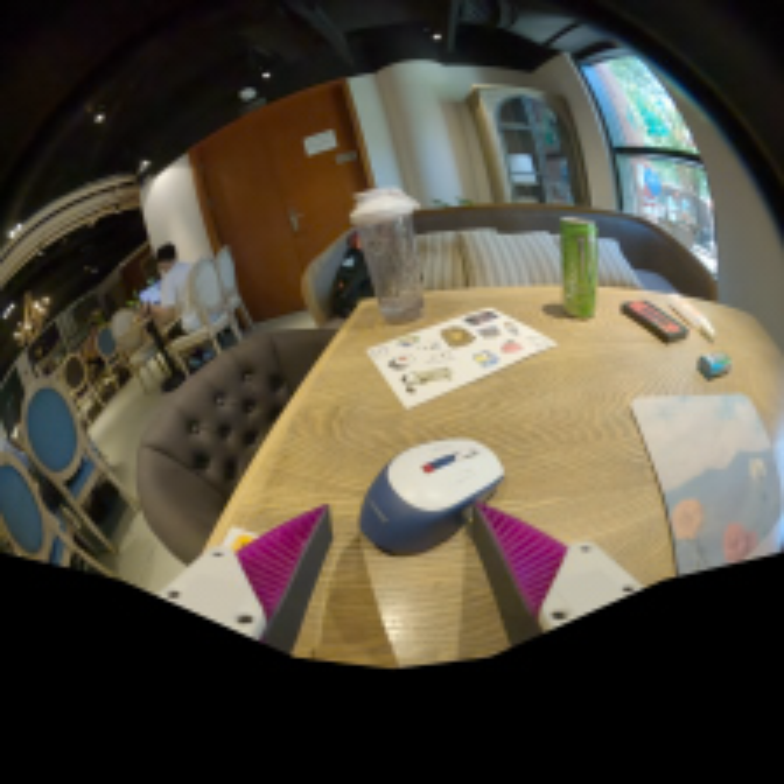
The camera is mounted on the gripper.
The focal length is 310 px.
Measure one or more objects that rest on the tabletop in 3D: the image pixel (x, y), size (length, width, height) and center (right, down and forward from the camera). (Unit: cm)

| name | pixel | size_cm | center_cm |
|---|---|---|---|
| white and blue computer mouse | [421, 498] | [10.3, 6.1, 3.4] | [2.8, 7.3, 20.7] |

